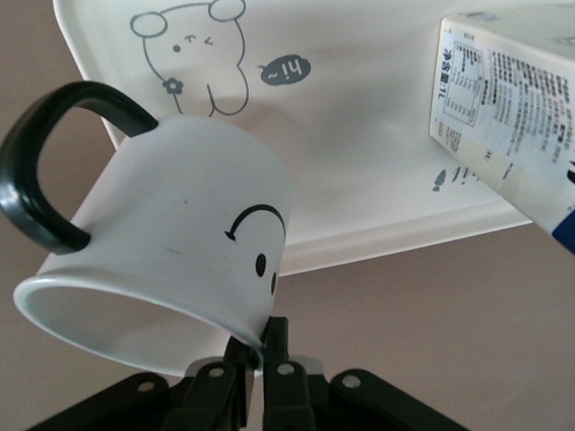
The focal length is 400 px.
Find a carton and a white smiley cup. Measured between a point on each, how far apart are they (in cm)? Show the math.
Carton: at (520, 110), depth ≈ 17.4 cm
White smiley cup: at (162, 268), depth ≈ 11.4 cm
Offset across the image ≈ 15.1 cm
Depth offset = 17.4 - 11.4 = 6.0 cm
Total distance = √(offset across the image² + depth offset²) = √(15.1² + 6.0²) = 16.2 cm
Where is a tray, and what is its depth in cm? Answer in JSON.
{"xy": [300, 43], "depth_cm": 21.4}
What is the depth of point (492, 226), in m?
0.29
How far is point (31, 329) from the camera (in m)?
0.30
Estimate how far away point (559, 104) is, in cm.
15.0
